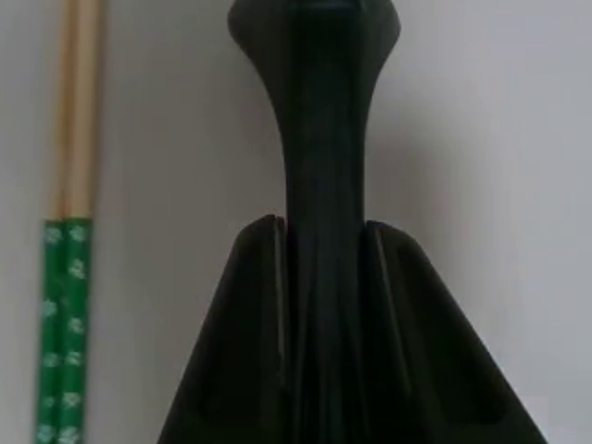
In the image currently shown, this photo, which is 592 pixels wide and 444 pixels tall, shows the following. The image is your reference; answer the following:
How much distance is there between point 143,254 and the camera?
19.6 centimetres

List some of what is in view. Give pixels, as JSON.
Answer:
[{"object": "black spoon", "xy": [312, 37]}]

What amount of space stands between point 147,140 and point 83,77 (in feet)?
0.092

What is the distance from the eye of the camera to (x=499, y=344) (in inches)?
7.67

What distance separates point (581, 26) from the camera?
0.662 feet

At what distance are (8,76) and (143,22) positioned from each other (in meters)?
0.048

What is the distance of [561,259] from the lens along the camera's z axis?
19.7 centimetres

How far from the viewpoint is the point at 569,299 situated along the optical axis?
7.71 inches

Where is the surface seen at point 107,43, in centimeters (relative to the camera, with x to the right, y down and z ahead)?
(-6.3, -5.9, 20.1)

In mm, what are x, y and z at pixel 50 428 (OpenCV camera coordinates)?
(-79, 66, 185)

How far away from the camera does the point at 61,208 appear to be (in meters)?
0.193

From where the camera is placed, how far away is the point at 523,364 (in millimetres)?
194

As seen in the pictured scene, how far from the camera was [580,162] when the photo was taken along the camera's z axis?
0.199 metres

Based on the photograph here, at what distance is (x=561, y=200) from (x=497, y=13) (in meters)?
0.065

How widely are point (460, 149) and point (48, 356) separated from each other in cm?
14.9
